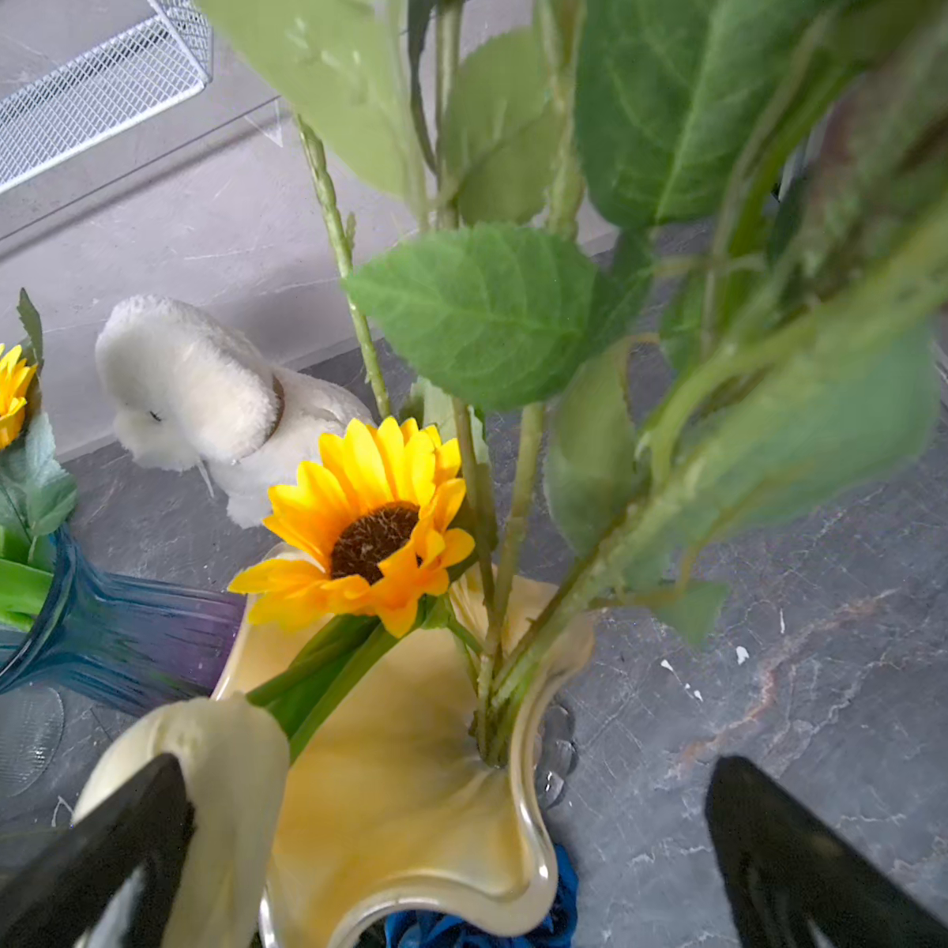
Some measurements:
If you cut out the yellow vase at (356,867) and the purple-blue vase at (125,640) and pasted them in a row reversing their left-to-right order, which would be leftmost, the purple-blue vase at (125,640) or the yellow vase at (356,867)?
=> the yellow vase
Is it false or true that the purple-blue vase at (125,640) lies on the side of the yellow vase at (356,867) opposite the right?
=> true
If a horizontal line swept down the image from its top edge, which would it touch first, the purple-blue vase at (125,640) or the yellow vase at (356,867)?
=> the purple-blue vase
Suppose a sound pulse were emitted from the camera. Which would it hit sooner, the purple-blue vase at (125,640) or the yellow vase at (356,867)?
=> the yellow vase
